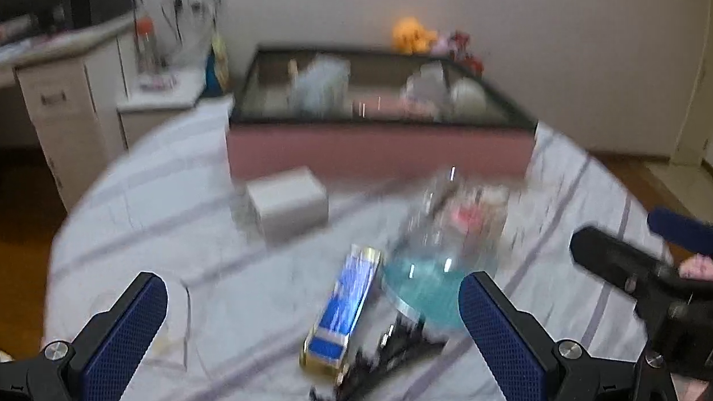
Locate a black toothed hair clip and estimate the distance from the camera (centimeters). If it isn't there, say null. 364,380, 13.9 cm
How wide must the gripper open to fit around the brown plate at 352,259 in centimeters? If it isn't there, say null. null
